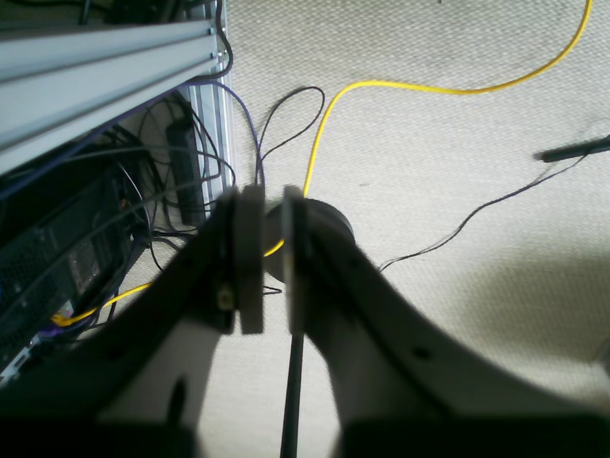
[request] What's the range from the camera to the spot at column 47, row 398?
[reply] 4.5 centimeters
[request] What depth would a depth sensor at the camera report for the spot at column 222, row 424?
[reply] 121.1 centimeters
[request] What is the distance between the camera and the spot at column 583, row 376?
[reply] 98.9 centimeters
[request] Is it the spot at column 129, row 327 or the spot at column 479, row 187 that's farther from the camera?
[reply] the spot at column 479, row 187
